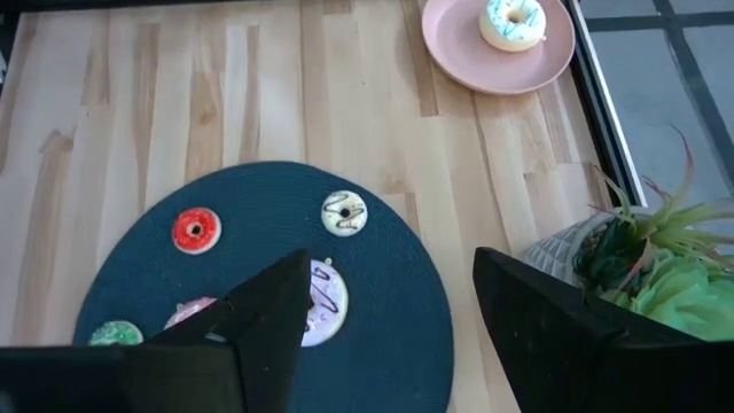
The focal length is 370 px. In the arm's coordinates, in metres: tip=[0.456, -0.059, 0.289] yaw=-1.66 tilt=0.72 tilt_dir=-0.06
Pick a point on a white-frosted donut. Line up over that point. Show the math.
White-frosted donut: pixel (329, 296)
Where the gripper would land: (382, 321)
Gap right in the picture ≈ -0.051 m
Gap up in the picture ≈ 0.023 m
Picture right, in the arm's axes = (cos(yaw), sin(yaw)) = (cos(-1.66), sin(-1.66)) = (-0.089, -0.996)
Picture up, in the arm's axes = (-sin(yaw), cos(yaw)) = (0.996, -0.089)
Move = gap right · picture right + gap up · picture up = -0.051 · (-0.089, -0.996) + 0.023 · (0.996, -0.089) = (0.027, 0.049) m
Goal = tip + move = (0.456, -0.059) + (0.027, 0.049) = (0.483, -0.010) m
Length of the move = √(0.027² + 0.049²) = 0.056 m
Lined up before moving (within 0.02 m)? 0.056 ≥ 0.02, so no
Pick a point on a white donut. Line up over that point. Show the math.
White donut: pixel (345, 208)
Where the gripper would land: (382, 321)
Gap right in the picture ≈ -0.038 m
Gap up in the picture ≈ 0.117 m
Picture right, in the arm's axes = (cos(yaw), sin(yaw)) = (cos(-1.66), sin(-1.66)) = (-0.089, -0.996)
Picture up, in the arm's axes = (-sin(yaw), cos(yaw)) = (0.996, -0.089)
Move = gap right · picture right + gap up · picture up = -0.038 · (-0.089, -0.996) + 0.117 · (0.996, -0.089) = (0.120, 0.027) m
Goal = tip + move = (0.456, -0.059) + (0.120, 0.027) = (0.576, -0.032) m
Length of the move = √(0.120² + 0.027²) = 0.123 m
Lined up before moving (within 0.02 m)? 0.123 ≥ 0.02, so no
